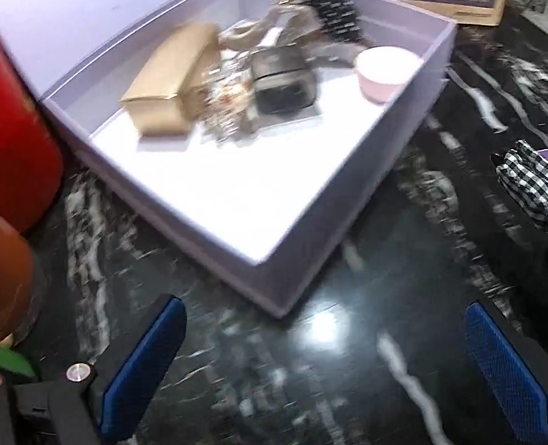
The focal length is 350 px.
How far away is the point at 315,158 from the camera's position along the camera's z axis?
214 millimetres

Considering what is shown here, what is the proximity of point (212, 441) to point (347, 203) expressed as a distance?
135mm

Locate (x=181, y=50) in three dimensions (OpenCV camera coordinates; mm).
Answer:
(-74, -128, 237)

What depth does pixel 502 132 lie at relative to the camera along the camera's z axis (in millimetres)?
210

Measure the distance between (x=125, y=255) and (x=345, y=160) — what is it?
0.470 ft

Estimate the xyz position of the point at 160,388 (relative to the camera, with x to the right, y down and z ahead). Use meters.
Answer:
(-0.060, 0.085, 0.159)

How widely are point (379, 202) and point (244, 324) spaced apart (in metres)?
0.102

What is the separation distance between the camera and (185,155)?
0.230m

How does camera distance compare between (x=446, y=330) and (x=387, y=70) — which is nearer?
(x=446, y=330)

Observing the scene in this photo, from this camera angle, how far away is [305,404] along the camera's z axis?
0.481 feet

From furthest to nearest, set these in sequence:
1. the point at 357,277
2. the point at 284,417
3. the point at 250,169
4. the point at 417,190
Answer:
the point at 250,169 > the point at 417,190 > the point at 357,277 > the point at 284,417

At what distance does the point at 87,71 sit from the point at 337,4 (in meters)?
0.198

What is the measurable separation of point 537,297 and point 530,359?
0.375ft

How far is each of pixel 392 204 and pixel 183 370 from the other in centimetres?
14.7

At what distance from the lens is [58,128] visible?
0.234m

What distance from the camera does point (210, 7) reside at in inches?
11.18

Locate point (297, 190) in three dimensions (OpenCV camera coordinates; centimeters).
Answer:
(1.4, -1.9, 20.4)

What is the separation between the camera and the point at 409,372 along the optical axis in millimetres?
146

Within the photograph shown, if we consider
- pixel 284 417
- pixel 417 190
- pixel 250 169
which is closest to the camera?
pixel 284 417

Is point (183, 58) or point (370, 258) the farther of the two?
point (183, 58)

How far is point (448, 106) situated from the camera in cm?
22.9

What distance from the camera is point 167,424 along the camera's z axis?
0.148m

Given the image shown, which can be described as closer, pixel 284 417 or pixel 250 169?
pixel 284 417
